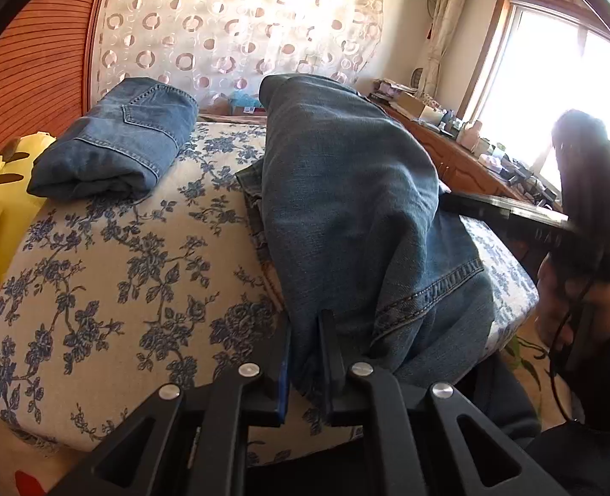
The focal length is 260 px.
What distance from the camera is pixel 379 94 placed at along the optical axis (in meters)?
1.96

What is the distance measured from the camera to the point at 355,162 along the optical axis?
14.2cm

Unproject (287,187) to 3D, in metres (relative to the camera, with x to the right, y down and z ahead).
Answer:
(-0.009, -0.030, 0.129)

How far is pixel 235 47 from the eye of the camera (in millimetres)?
1478

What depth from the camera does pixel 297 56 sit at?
1660 millimetres

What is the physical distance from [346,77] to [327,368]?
2.35m

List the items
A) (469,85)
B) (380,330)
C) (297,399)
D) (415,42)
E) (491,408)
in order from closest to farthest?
(380,330) → (297,399) → (491,408) → (469,85) → (415,42)

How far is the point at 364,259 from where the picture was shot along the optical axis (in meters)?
0.12

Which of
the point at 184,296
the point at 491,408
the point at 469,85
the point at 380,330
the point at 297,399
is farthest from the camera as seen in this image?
the point at 469,85

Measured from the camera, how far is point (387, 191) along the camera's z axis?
126mm

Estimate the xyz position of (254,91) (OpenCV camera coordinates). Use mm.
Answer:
(-405, -1246, 1787)

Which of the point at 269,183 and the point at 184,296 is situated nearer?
the point at 269,183

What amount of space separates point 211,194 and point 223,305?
0.444 ft

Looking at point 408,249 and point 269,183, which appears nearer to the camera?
point 408,249

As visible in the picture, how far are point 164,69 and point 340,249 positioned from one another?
212.0 centimetres

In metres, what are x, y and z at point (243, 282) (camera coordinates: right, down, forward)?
(-0.045, 0.025, 0.186)

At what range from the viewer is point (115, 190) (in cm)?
19.9

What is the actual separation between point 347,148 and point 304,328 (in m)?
0.10

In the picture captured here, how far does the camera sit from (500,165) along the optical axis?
1215 millimetres

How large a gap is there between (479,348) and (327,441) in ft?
0.37

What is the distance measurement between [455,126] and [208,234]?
2.06 m

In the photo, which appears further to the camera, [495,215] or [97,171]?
[97,171]

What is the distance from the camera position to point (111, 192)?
8.35 inches
